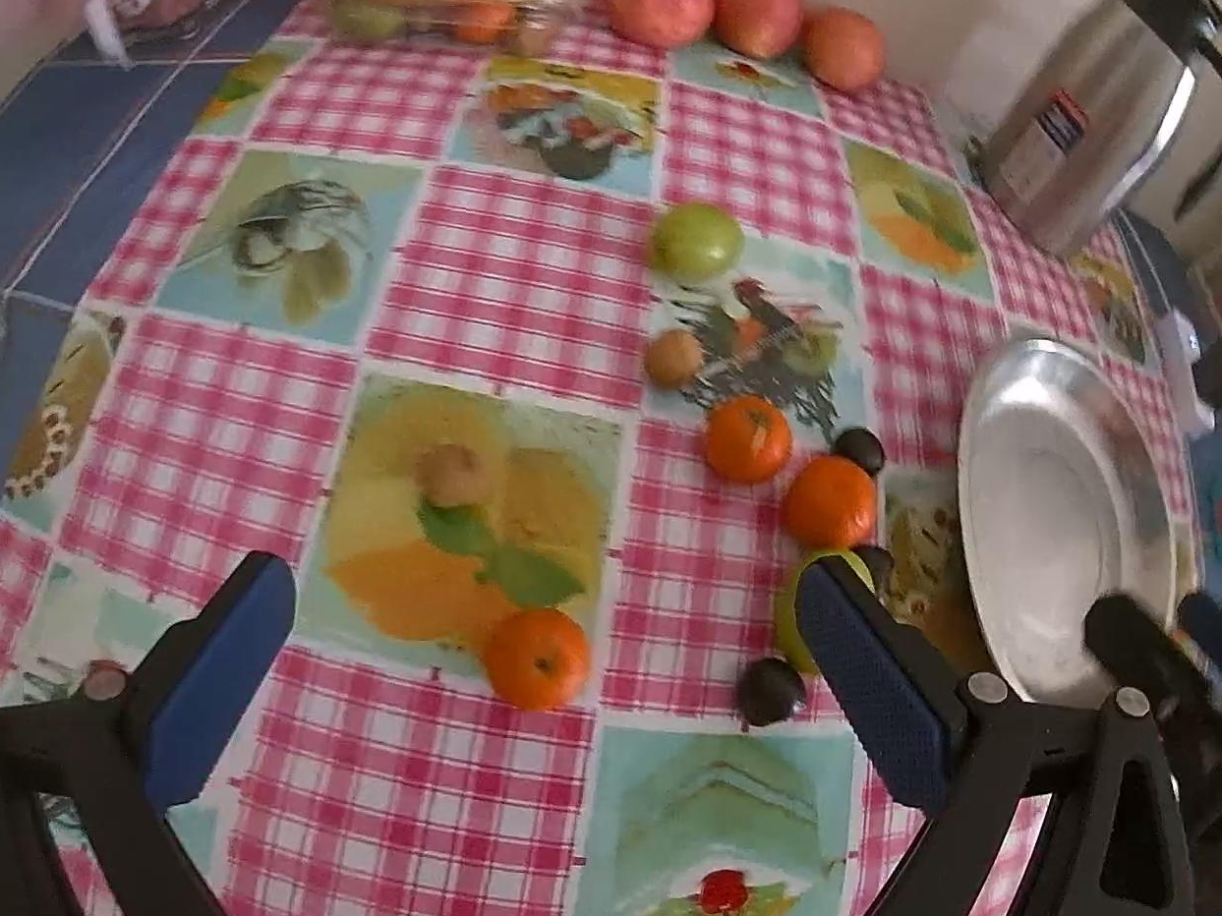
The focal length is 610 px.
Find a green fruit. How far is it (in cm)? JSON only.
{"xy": [695, 244], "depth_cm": 27.1}
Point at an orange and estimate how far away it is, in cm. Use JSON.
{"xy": [832, 501], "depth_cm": 22.2}
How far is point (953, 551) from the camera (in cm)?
24.6
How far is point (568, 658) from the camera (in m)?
0.19
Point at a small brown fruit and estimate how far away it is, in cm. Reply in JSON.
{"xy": [673, 355], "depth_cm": 25.6}
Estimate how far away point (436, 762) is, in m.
0.19
